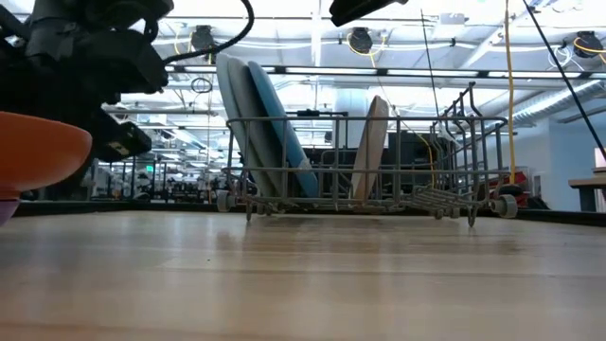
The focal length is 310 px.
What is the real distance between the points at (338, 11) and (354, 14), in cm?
4.0
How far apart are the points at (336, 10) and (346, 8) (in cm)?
0.9
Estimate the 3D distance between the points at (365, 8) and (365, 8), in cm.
0.1
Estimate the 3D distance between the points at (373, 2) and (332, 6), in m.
0.056
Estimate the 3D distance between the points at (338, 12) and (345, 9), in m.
0.006
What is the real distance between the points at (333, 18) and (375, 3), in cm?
4.3
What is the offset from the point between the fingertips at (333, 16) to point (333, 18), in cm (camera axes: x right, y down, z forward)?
0.1, -0.5, 1.5
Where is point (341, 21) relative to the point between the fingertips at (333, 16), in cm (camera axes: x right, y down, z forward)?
0.9, -0.2, 1.4
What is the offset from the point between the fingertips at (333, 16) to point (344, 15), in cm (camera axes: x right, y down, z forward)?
1.2, -0.7, 1.2
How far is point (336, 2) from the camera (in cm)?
27.9
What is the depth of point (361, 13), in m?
0.313
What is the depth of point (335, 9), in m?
0.282
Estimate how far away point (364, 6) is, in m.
0.311
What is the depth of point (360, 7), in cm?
31.2
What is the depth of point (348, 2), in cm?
27.5
